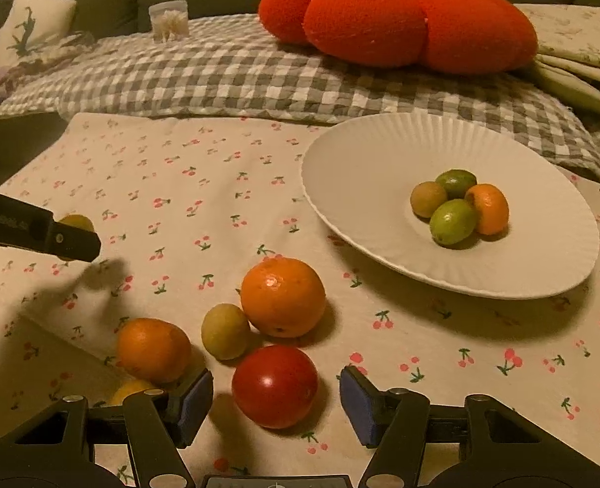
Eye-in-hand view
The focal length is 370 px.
How far back from the lens is point column 486, row 113? (Unit: m)

Approximately 0.323 m.

I want to know how far point column 189, row 456 is from the camera. (Unit: m)

Approximately 0.136 m.

Which one's further back, point column 89, row 89 or point column 378, row 272?

Point column 89, row 89.

What is the depth value of point column 123, row 268? (Unit: m)

Approximately 0.228 m.

Point column 200, row 298 is how far from the camera? (Unit: m)

Approximately 0.204 m.

How far back from the lens is point column 190, row 338? (Unit: m)

Approximately 0.184 m.

